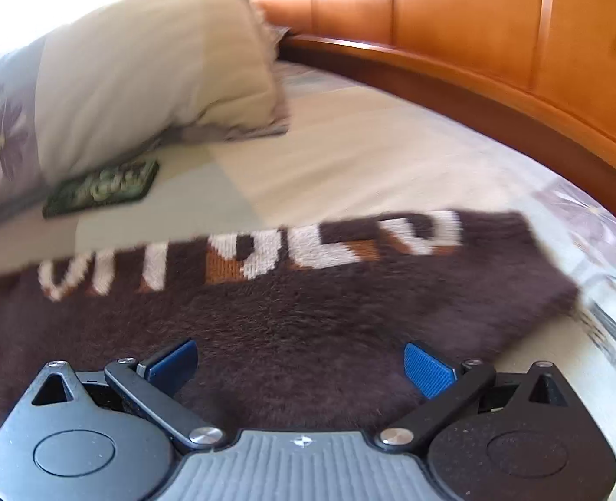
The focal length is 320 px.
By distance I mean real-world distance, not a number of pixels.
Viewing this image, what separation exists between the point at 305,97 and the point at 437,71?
0.23 metres

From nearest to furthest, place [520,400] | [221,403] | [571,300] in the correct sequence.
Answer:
[520,400] → [221,403] → [571,300]

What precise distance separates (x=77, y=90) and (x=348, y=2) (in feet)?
2.09

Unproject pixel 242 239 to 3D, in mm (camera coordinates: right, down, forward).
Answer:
(-49, -8, 239)

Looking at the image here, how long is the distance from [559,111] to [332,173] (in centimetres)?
30.7

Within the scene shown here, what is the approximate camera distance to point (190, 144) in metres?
0.39

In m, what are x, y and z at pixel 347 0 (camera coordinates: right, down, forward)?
(0.098, -0.614, 0.610)

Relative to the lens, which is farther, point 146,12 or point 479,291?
point 146,12

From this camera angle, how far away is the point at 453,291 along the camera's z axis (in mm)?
188

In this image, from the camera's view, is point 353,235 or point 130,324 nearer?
point 130,324

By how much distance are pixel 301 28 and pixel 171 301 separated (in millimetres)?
952

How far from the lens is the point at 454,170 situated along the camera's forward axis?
0.31m

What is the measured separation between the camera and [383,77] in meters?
0.59

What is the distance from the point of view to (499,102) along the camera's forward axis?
0.36 m

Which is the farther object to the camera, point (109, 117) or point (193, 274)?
point (109, 117)

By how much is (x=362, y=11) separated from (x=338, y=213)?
60.8 centimetres

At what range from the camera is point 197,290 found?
0.655ft

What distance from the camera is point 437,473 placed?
43 mm

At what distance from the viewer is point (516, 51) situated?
0.31 m

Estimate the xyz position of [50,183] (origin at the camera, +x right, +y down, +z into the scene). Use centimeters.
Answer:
(-35.8, -9.9, 33.9)

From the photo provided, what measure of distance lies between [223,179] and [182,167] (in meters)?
0.08

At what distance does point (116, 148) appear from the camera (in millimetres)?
345

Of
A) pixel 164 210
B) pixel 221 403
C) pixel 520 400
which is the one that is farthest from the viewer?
pixel 164 210
